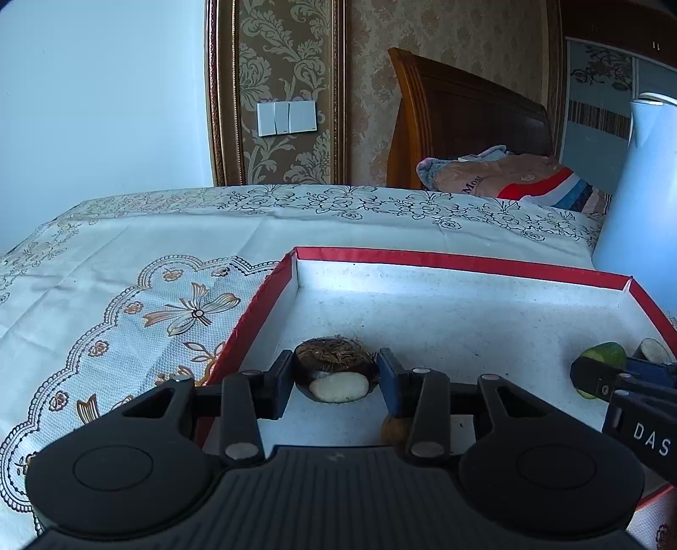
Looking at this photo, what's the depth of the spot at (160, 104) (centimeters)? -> around 58.8 centimeters
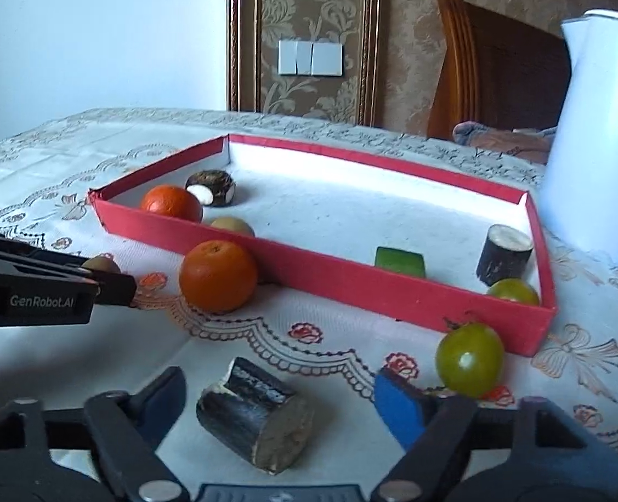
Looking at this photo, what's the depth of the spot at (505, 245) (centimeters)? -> around 24.0 centimeters
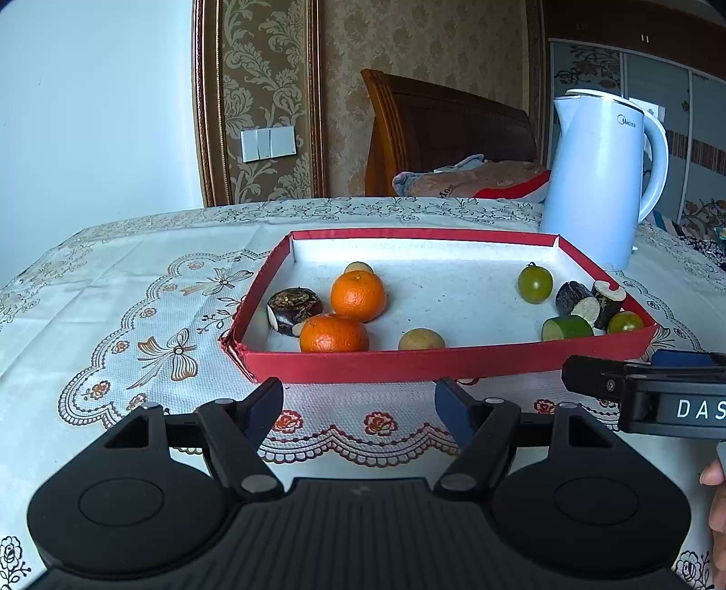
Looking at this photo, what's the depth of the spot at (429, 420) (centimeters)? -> around 18.2 centimeters
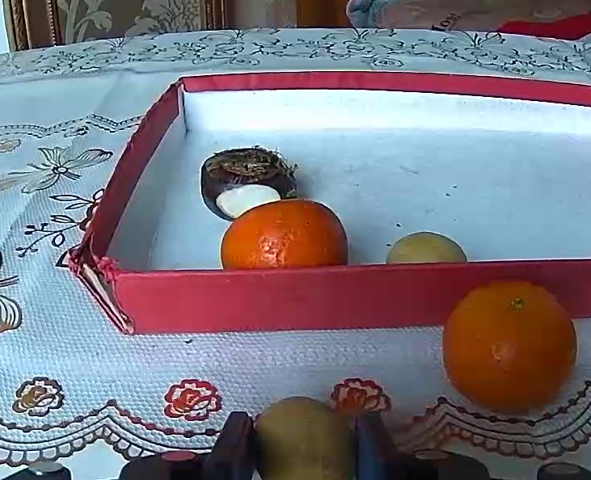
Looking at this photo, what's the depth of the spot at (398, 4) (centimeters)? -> around 110.3 centimeters
